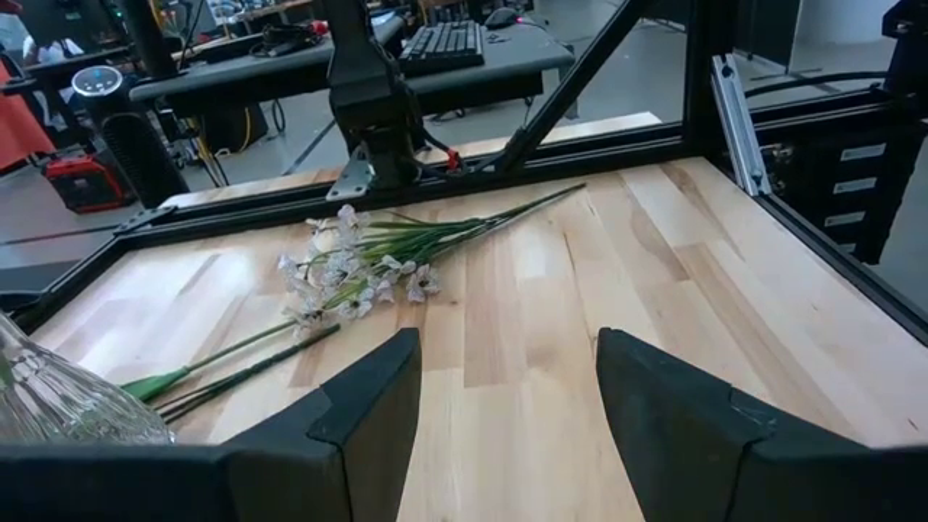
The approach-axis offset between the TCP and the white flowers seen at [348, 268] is 29.3 cm.
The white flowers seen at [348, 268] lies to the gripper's left.
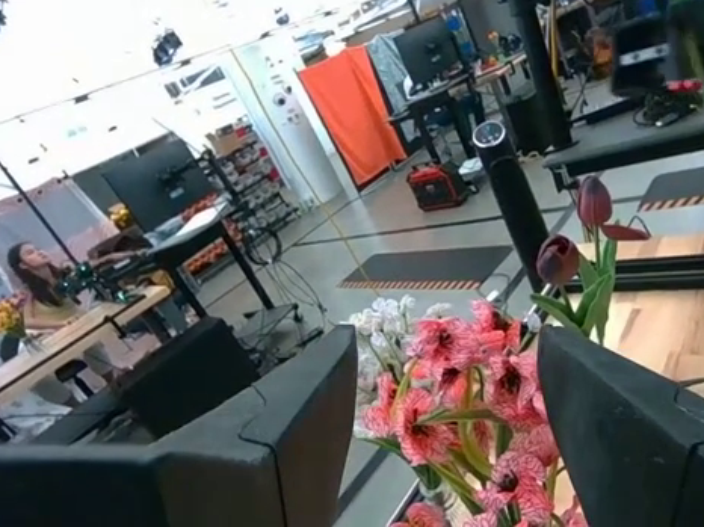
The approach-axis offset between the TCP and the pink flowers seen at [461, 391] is 8.3 cm.
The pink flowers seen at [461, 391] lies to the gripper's right.
